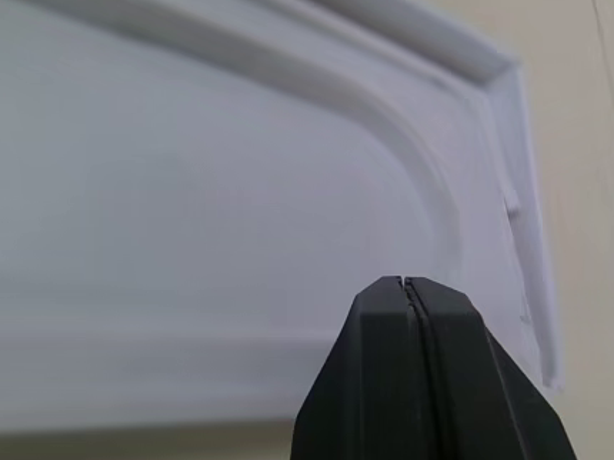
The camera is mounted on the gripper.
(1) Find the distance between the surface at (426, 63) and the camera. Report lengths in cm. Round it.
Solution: Around 16 cm.
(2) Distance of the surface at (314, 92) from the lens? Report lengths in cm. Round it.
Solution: Around 13 cm.
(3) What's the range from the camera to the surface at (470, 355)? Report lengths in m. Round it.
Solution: Around 0.07 m.
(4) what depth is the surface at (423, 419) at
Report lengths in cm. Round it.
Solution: Around 6 cm.
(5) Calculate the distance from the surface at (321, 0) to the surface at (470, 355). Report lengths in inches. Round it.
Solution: Around 4 in.
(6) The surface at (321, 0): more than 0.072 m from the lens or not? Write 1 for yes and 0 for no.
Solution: 1
